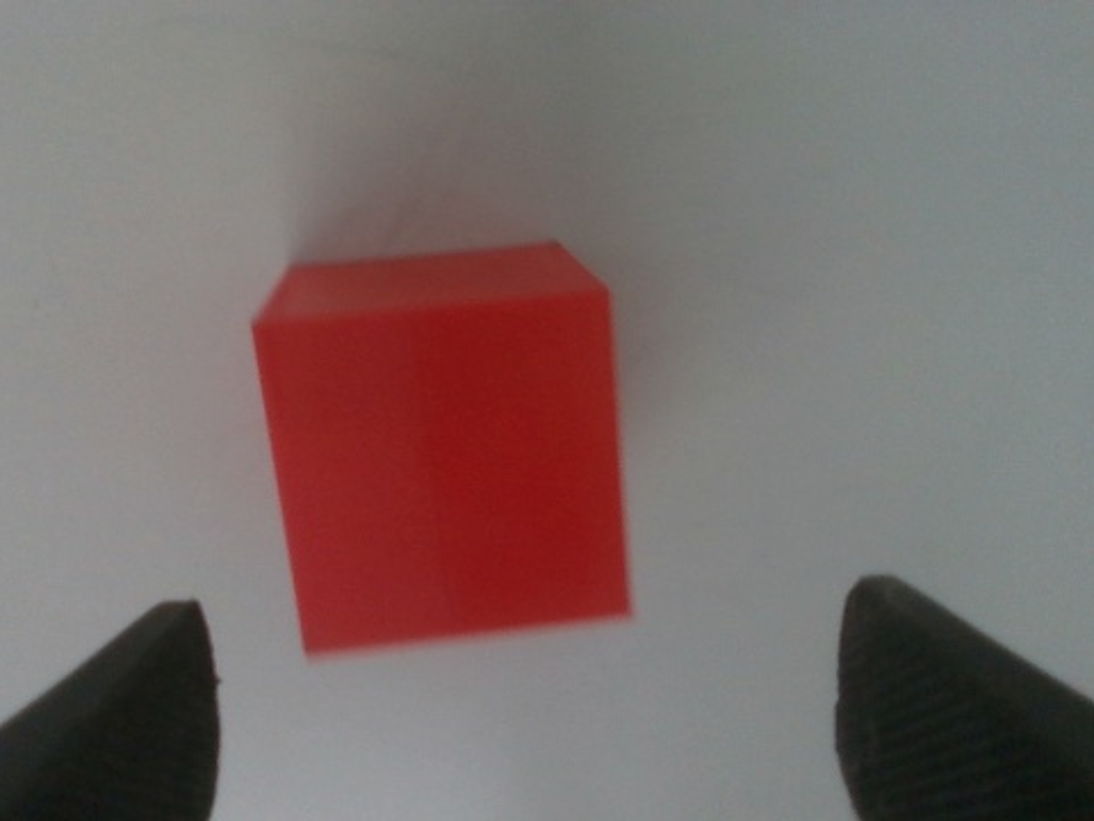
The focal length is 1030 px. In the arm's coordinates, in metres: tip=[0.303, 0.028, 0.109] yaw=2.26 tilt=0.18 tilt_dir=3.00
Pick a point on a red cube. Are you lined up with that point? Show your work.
Red cube: at (441, 450)
Where the gripper would land: (504, 590)
Offset right in the picture: about -0.008 m
Offset up in the picture: about 0.021 m
Picture right, in the arm's axes = (cos(yaw), sin(yaw)) = (cos(2.26), sin(2.26)) = (-0.636, 0.772)
Picture up, in the arm's axes = (-sin(yaw), cos(yaw)) = (-0.772, -0.636)
Move = offset right * picture right + offset up * picture up = -0.008 * (-0.636, 0.772) + 0.021 * (-0.772, -0.636) = (-0.011, -0.020) m
Goal = tip + move = (0.303, 0.028) + (-0.011, -0.020) = (0.292, 0.008) m
Length of the move = sqrt((-0.011)^2 + (-0.020)^2) = 0.023 m
Lined up (within 0.02 m)? 0.023 >= 0.02, so no
